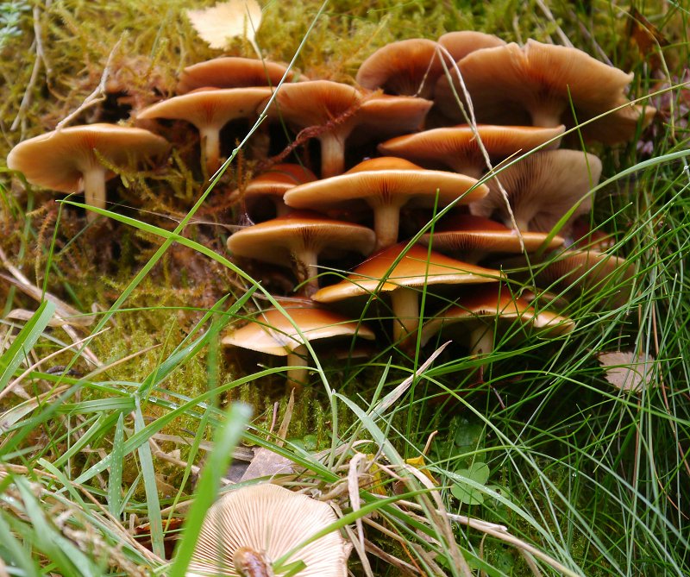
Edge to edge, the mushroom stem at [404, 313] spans 0.8 cm.
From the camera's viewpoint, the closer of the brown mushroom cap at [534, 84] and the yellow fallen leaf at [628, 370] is the yellow fallen leaf.
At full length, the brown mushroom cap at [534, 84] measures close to 6.6 cm.
